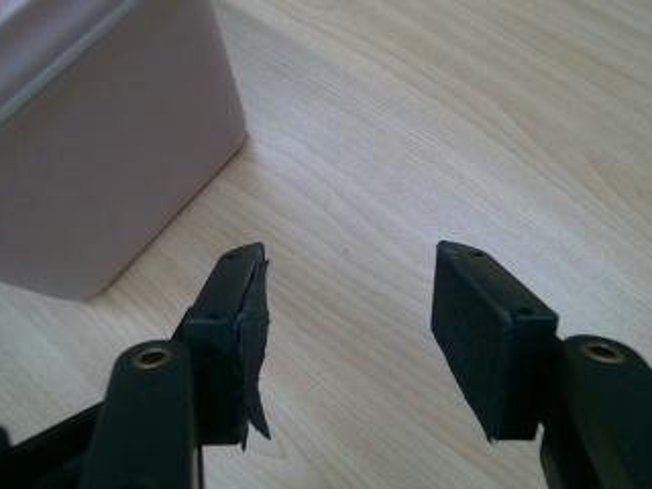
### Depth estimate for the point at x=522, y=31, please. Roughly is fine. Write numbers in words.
Two hundred ninety-two millimetres.

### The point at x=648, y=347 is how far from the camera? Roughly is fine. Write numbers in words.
Two hundred twenty-nine millimetres.

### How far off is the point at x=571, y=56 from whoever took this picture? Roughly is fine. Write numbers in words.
Two hundred eighty-five millimetres.

